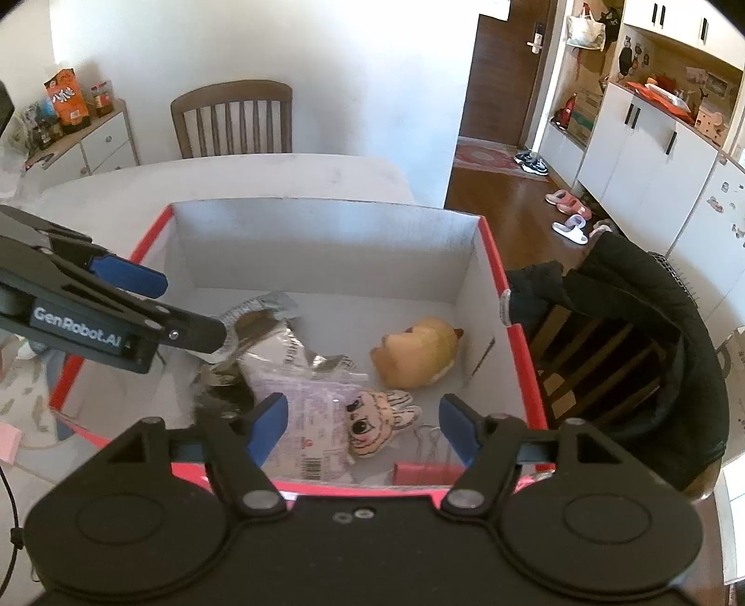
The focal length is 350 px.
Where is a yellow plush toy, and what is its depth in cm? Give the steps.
Location: (412, 358)
Endpoints: (409, 328), (433, 382)
Apparent size = sqrt((433 - 409)^2 + (382 - 328)^2) = 59 px
Real size ≈ 4.5 cm
Depth = focal length * real size / apparent size = 350 * 4.5 / 59 = 26.7 cm
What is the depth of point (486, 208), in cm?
191.9
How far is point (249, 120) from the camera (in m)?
1.05
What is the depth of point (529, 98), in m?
2.26
